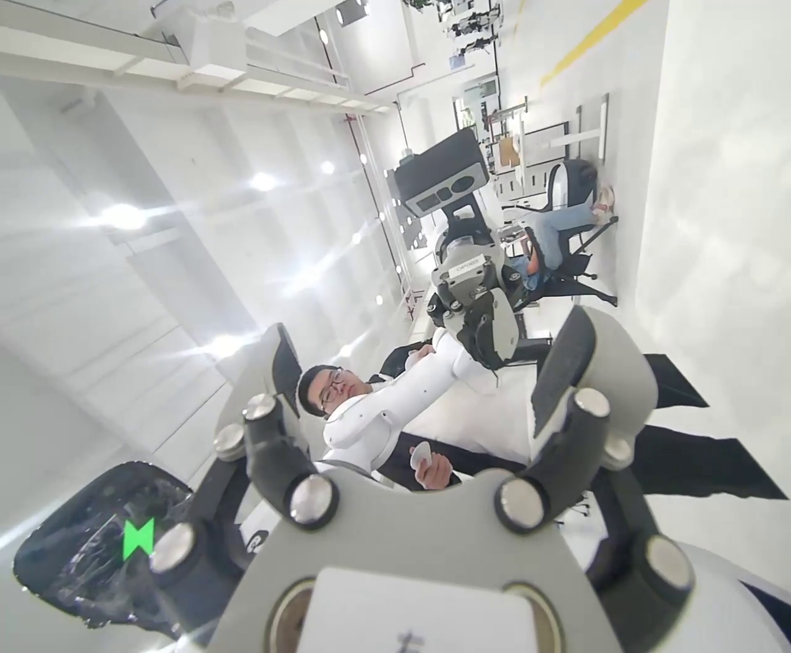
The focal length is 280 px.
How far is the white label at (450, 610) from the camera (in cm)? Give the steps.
Physical size: about 3.7 cm
Opposite edges: (308, 610), (531, 610)
Size in pixels = 531 - 308 = 223 px
Depth = focal length * physical size / size in pixels = 280 * 3.7 / 223 = 4.6 cm
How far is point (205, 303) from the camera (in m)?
4.219
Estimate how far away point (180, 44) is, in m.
3.865
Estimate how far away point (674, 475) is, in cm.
65.4
